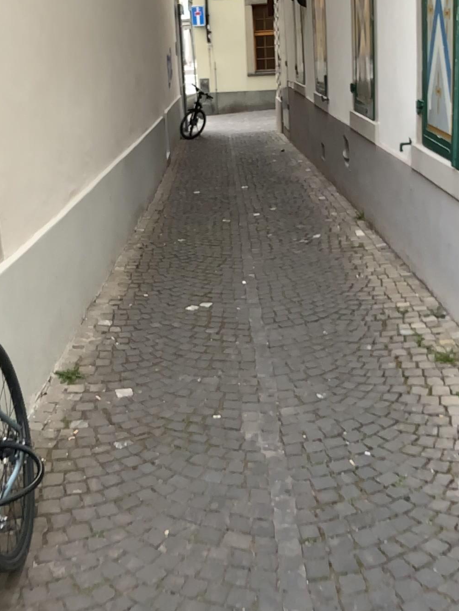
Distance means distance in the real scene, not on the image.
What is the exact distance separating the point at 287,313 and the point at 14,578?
8.37ft

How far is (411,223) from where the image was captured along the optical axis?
15.8 ft

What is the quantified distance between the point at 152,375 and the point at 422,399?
1.27 meters

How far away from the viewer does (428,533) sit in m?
2.38

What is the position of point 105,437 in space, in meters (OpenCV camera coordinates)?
(-0.51, 0.53, 3.04)

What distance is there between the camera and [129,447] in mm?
2969

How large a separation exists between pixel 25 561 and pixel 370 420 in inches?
58.5

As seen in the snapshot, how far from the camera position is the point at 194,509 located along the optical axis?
2.58 meters

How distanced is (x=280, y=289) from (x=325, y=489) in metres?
2.31

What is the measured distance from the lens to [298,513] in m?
2.56

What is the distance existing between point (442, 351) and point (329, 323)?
2.46 ft

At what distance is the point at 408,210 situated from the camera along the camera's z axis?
486 centimetres

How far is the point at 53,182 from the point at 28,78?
0.58 meters

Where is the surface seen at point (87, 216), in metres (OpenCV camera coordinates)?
(-0.86, -0.54, 4.48)

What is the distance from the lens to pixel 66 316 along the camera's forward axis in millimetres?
4044

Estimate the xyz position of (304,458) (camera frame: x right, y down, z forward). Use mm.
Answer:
(287, 580, 2881)

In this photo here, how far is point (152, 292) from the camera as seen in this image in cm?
488

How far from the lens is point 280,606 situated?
7.05 feet
